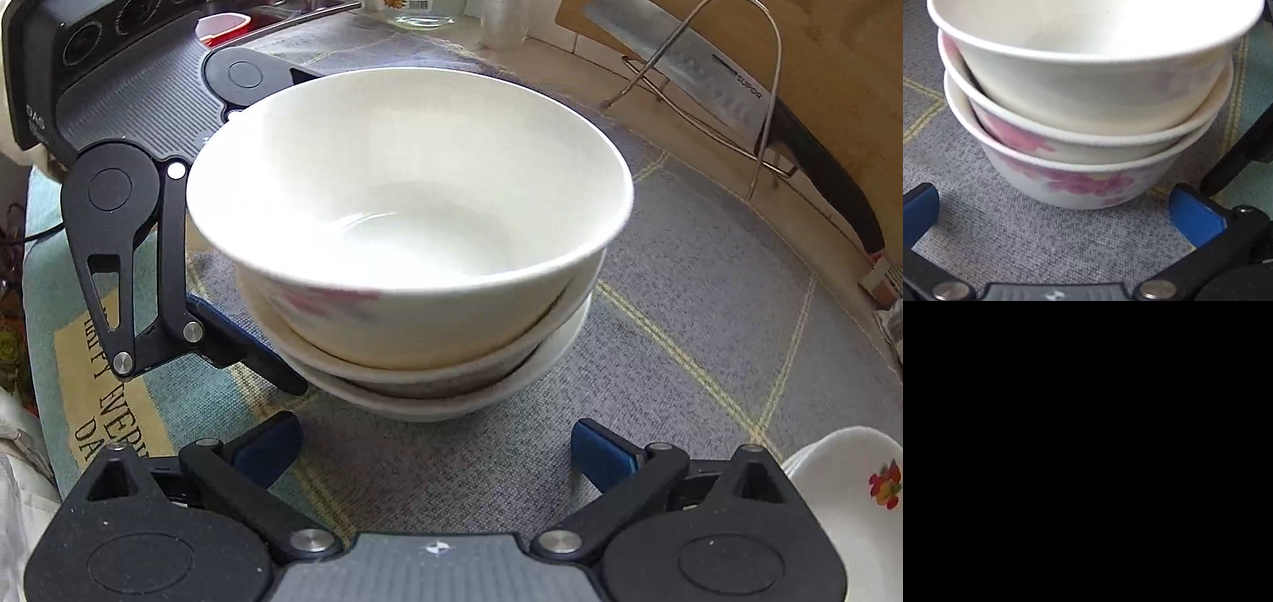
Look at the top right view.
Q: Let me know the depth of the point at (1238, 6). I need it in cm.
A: About 10.0 centimetres.
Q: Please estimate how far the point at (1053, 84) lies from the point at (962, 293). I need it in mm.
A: About 48 millimetres.
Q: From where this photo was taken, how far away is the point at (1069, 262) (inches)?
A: About 5.4 inches.
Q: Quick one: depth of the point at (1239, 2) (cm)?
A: About 10.0 centimetres.
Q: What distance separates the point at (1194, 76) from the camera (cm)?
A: About 8.2 centimetres.
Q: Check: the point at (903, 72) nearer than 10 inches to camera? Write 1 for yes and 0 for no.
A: 1
